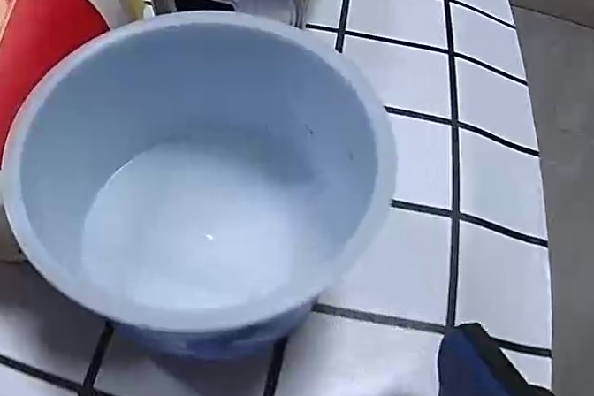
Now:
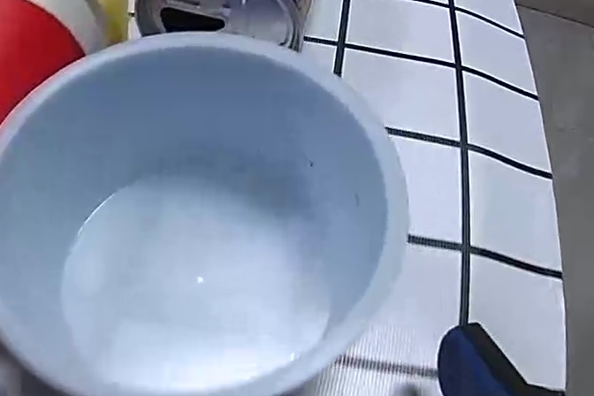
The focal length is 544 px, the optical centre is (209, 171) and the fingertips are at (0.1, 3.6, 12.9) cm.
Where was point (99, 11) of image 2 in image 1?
out of view
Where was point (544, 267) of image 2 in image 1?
[530, 235]
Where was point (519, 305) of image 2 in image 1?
[507, 277]
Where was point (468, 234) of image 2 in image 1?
[458, 203]
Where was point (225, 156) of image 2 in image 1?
[235, 125]
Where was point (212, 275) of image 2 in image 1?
[219, 232]
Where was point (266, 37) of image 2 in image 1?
[273, 18]
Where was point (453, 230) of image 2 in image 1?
[442, 199]
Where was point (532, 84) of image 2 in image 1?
[522, 71]
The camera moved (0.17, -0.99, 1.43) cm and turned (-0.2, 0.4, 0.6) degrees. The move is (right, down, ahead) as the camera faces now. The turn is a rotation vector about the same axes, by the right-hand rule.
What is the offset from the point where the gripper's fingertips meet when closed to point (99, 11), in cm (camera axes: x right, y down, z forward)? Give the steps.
In image 1: out of view, so can't triangulate
Depth by eye ≈ 14.9 cm
Right of the camera ≈ -3.2 cm
Down from the camera ≈ -4.6 cm
From the fingertips = (right, down, depth) - fingertips = (-3.2, -4.6, 14.9) - (0.1, 3.6, 12.9) = (-3.3, -8.2, 2.0) cm
Between the fingers? no
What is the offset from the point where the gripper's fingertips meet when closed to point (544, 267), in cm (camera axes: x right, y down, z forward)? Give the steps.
In image 1: (530, 235)
Lens distortion: too large to triangulate
Depth by eye ≈ 14.2 cm
Right of the camera ≈ 10.3 cm
Down from the camera ≈ 2.9 cm
From the fingertips = (right, down, depth) - fingertips = (10.3, 2.9, 14.2) - (0.1, 3.6, 12.9) = (10.2, -0.7, 1.3) cm
Between the fingers? no
